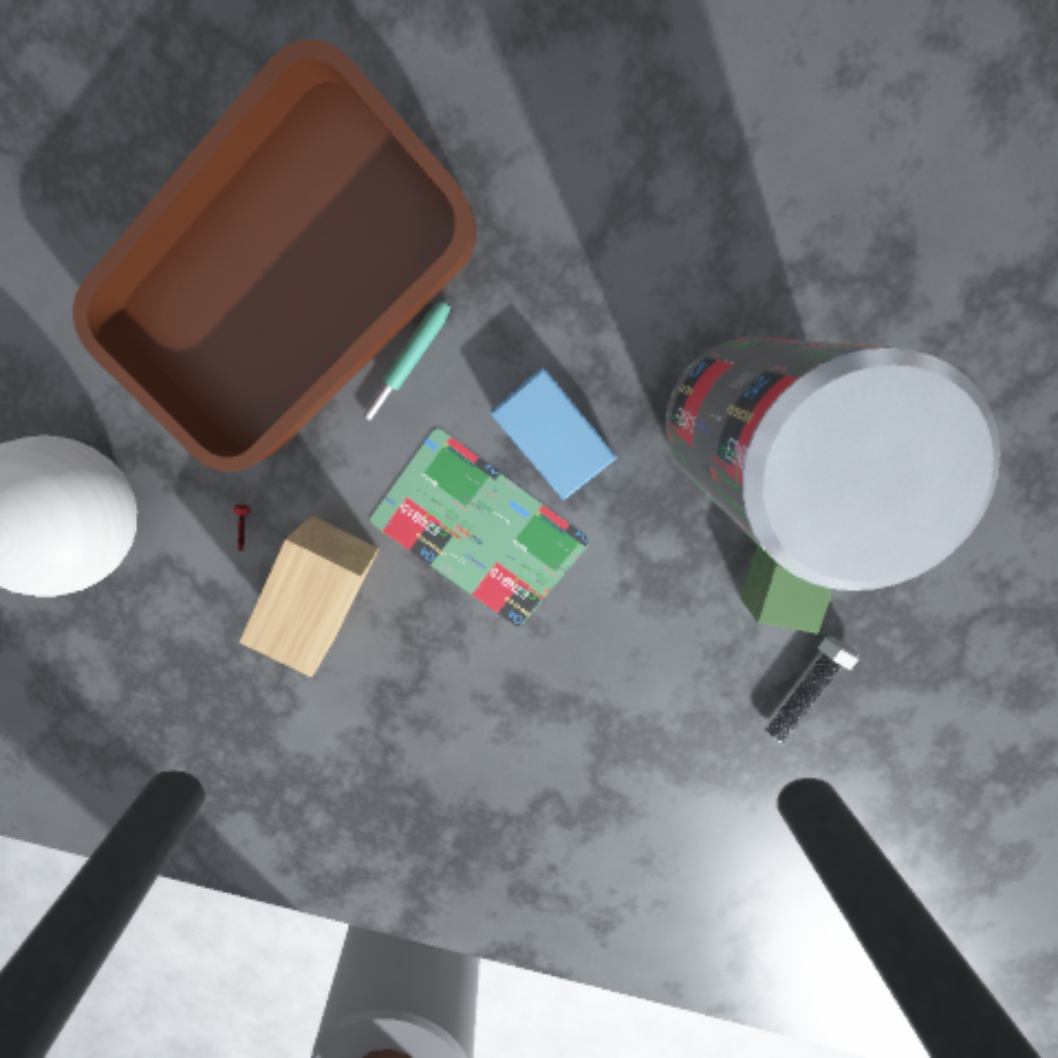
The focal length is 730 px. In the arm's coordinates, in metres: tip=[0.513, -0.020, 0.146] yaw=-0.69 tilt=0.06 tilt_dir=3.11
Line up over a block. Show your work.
Block: at (552, 433)
Where the gripper would land: (510, 513)
Error right in the image ~ 0.016 m
Error up in the image ~ 0.038 m
Image right, in the arm's axes = (cos(yaw), sin(yaw)) = (cos(-0.69), sin(-0.69)) = (0.771, -0.637)
Image up, in the arm's axes = (-sin(yaw), cos(yaw)) = (0.637, 0.771)
Move = error right * image right + error up * image up = 0.016 * (0.771, -0.637) + 0.038 * (0.637, 0.771) = (0.037, 0.019) m
Target = tip + move = (0.513, -0.020) + (0.037, 0.019) = (0.550, -0.001) m
Distance to move = sqrt(0.037**2 + 0.019**2) = 0.042 m
Lined up already (within 0.02 m)? 0.042 >= 0.02, so no
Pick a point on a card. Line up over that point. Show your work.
Card: at (479, 527)
Where the gripper would land: (510, 513)
Error right in the image ~ -0.014 m
Error up in the image ~ -0.008 m
Image right, in the arm's axes = (cos(yaw), sin(yaw)) = (cos(-0.69), sin(-0.69)) = (0.771, -0.637)
Image up, in the arm's axes = (-sin(yaw), cos(yaw)) = (0.637, 0.771)
Move = error right * image right + error up * image up = -0.014 * (0.771, -0.637) + (-0.008) * (0.637, 0.771) = (-0.016, 0.003) m
Target = tip + move = (0.513, -0.020) + (-0.016, 0.003) = (0.497, -0.017) m
Distance to move = sqrt((-0.016)**2 + 0.003**2) = 0.016 m
Lined up already (within 0.02 m)? 0.016 < 0.02, so yes
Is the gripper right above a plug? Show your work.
Plug: at (411, 353)
Where the gripper would land: (510, 513)
Error right in the image ~ -0.042 m
Error up in the image ~ 0.069 m
Image right, in the arm's axes = (cos(yaw), sin(yaw)) = (cos(-0.69), sin(-0.69)) = (0.771, -0.637)
Image up, in the arm's axes = (-sin(yaw), cos(yaw)) = (0.637, 0.771)
Move = error right * image right + error up * image up = -0.042 * (0.771, -0.637) + 0.069 * (0.637, 0.771) = (0.012, 0.080) m
Target = tip + move = (0.513, -0.020) + (0.012, 0.080) = (0.525, 0.060) m
Distance to move = sqrt(0.012**2 + 0.080**2) = 0.081 m
Lined up (within 0.02 m)? 0.081 >= 0.02, so no
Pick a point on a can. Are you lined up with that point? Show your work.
Can: at (838, 455)
Where the gripper would land: (510, 513)
Error right in the image ~ 0.086 m
Error up in the image ~ 0.049 m
Image right, in the arm's axes = (cos(yaw), sin(yaw)) = (cos(-0.69), sin(-0.69)) = (0.771, -0.637)
Image up, in the arm's axes = (-sin(yaw), cos(yaw)) = (0.637, 0.771)
Move = error right * image right + error up * image up = 0.086 * (0.771, -0.637) + 0.049 * (0.637, 0.771) = (0.098, -0.017) m
Target = tip + move = (0.513, -0.020) + (0.098, -0.017) = (0.611, -0.037) m
Distance to move = sqrt(0.098**2 + (-0.017)**2) = 0.099 m
Lined up (within 0.02 m)? 0.099 >= 0.02, so no
